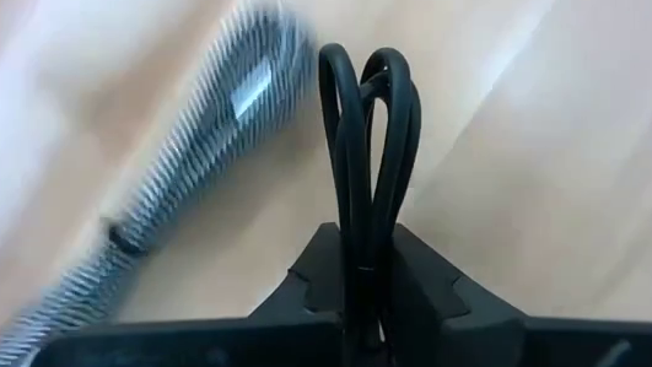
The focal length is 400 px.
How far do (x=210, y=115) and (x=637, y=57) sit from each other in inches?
5.64

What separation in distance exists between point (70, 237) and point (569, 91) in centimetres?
18.2

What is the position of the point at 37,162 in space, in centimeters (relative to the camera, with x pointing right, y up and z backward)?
(-10.4, 0.8, -14.5)

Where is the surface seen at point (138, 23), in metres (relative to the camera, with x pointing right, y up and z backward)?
(-0.066, 0.057, -0.140)

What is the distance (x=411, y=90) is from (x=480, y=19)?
5.9 cm

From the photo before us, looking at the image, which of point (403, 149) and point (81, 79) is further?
point (81, 79)

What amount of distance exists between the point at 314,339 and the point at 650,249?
0.472 feet

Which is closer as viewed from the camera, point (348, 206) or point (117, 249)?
point (348, 206)

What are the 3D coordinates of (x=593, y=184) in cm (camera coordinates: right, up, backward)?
(9.1, 0.0, -13.1)

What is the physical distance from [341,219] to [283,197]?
0.04 meters

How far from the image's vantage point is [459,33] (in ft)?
0.43

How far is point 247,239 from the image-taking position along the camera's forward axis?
0.14 metres

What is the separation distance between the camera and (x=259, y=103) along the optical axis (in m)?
0.13

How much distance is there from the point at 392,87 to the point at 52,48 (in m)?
0.13

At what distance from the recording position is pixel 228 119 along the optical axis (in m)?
0.13

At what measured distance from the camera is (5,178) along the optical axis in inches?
5.77

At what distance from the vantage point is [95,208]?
0.14 m

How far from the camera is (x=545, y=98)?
0.430 feet

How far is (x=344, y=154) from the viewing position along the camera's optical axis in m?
0.10

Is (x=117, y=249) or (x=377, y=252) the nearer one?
(x=377, y=252)

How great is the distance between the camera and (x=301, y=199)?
5.42 inches
